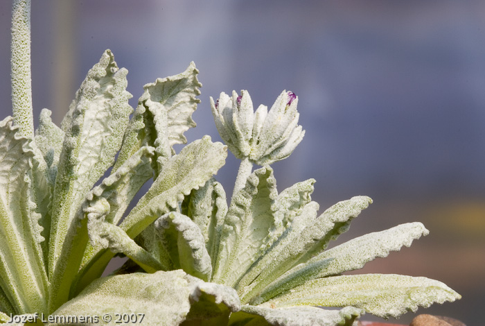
From the unopened flower at (258, 126), how far is the point at (286, 144)? Answer in a sentence. The direct distance between the unopened flower at (258, 126) and the point at (286, 144) works out to 0.7 cm.
What depth does the camera see the unopened flower at? Answer in a sentence. From the viewpoint of this photo, the unopened flower is 13.3 cm away.
how far away is the vertical stem at (242, 175) from the camera in this shot
Answer in a sentence. The estimated depth of the vertical stem at (242, 175) from the camera is 13.4 cm.
